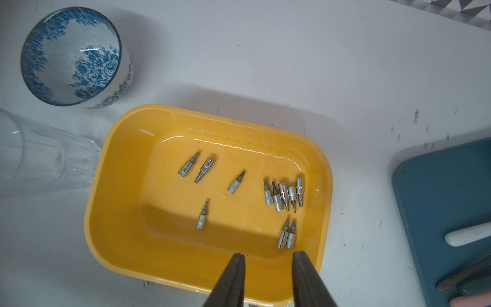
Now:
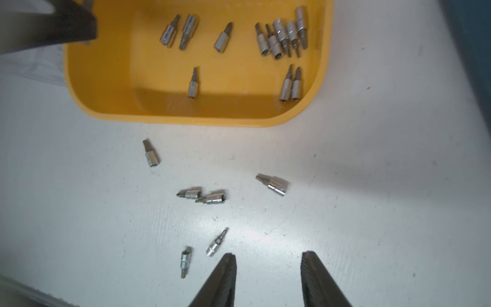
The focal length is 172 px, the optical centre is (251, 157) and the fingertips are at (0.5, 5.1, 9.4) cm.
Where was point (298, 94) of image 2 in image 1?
[291, 245]
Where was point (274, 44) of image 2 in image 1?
[277, 201]
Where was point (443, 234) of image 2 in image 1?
out of view
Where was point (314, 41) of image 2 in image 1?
[308, 202]
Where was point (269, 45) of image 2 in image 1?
[273, 201]
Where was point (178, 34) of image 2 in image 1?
[195, 168]
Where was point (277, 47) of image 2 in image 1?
[280, 203]
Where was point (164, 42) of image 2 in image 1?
[181, 174]
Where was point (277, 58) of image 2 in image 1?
[278, 209]
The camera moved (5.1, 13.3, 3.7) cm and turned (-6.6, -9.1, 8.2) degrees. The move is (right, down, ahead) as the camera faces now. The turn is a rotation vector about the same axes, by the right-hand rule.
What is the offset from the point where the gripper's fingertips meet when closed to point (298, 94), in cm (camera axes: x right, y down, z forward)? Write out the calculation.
Same point in image 1: (291, 245)
Lens distortion: small, but non-square pixels can throw off triangulation
Depth ~ 18.3 cm
Right of the camera ~ 5.0 cm
Down from the camera ~ -6.3 cm
Offset = (right, down, depth) - fingertips = (5.0, -6.3, 18.3) - (0.5, 5.1, 9.4) = (4.5, -11.4, 8.9) cm
Between the fingers? no
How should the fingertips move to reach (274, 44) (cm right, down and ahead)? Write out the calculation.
Same point in image 1: (277, 201)
Lens distortion: small, but non-square pixels can throw off triangulation
Depth ~ 18.5 cm
Right of the camera ~ 2.4 cm
Down from the camera ~ -11.4 cm
Offset = (right, down, depth) - fingertips = (2.4, -11.4, 18.5) - (0.5, 5.1, 9.4) = (1.9, -16.5, 9.1) cm
Between the fingers? no
